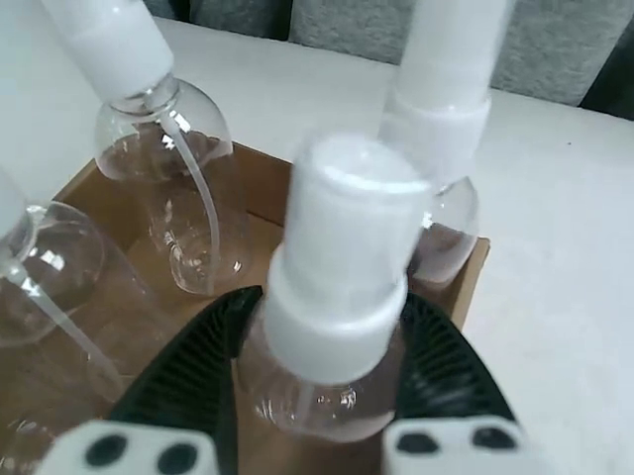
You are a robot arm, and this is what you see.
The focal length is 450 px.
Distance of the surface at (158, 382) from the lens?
approx. 8.9 cm
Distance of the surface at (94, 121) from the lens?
approx. 26.3 cm
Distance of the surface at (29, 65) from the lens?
approx. 28.4 cm
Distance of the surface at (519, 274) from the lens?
approx. 21.8 cm
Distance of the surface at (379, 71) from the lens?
approx. 28.6 cm
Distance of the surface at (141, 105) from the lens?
approx. 12.0 cm
